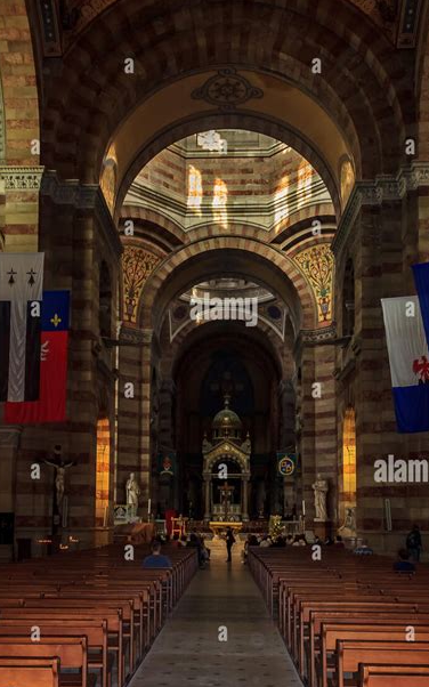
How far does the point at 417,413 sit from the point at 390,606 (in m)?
8.68

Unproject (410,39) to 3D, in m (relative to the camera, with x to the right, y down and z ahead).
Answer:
(4.64, -7.21, 23.38)

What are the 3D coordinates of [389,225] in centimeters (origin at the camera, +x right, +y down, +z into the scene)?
(423, -285, 2384)

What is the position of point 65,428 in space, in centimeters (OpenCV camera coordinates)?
(-356, 203, 2368)

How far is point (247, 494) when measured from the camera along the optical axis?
63060 mm

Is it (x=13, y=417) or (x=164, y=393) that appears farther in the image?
(x=164, y=393)

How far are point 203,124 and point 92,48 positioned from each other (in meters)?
7.30

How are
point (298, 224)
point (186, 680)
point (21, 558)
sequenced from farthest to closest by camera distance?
point (298, 224)
point (21, 558)
point (186, 680)

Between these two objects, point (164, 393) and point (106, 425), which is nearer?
point (106, 425)

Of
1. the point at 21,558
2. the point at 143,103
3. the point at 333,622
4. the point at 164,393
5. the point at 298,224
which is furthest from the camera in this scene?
the point at 164,393

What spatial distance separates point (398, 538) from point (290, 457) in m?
26.1

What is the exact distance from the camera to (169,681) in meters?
10.1

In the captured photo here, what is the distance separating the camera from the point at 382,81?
24137 mm

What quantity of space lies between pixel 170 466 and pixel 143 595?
42.7 m

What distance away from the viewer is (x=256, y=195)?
1689 inches

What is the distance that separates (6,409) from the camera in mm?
19326

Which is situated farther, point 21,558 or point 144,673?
point 21,558

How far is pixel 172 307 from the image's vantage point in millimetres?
55078

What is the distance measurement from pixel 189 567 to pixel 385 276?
860cm

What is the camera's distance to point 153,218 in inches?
1614

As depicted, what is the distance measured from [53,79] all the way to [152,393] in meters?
23.0

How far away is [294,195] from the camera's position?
41.0m

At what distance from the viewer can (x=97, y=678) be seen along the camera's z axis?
981 cm
